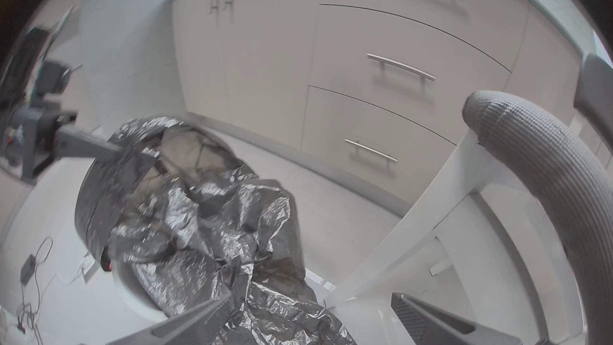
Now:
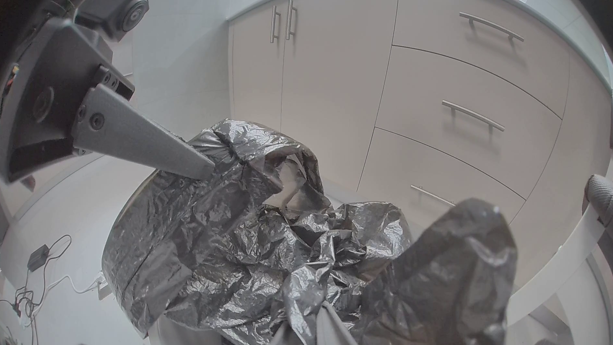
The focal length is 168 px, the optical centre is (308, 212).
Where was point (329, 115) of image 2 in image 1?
[268, 78]
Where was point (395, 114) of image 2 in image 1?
[327, 72]
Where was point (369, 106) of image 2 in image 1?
[302, 66]
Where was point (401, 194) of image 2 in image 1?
[340, 149]
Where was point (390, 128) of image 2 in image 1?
[323, 85]
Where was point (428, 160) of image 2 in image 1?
[361, 114]
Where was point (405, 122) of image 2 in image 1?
[336, 79]
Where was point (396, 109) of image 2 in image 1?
[327, 66]
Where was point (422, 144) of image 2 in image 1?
[354, 99]
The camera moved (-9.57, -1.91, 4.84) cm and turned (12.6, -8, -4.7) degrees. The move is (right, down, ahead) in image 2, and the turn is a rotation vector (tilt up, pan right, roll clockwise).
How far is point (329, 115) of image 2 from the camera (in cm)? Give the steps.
In image 1: (268, 78)
Lens distortion: too large to triangulate
Depth by eye ≈ 48.6 cm
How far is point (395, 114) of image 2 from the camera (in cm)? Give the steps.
In image 1: (327, 72)
Lens distortion: too large to triangulate
Depth by eye ≈ 36.7 cm
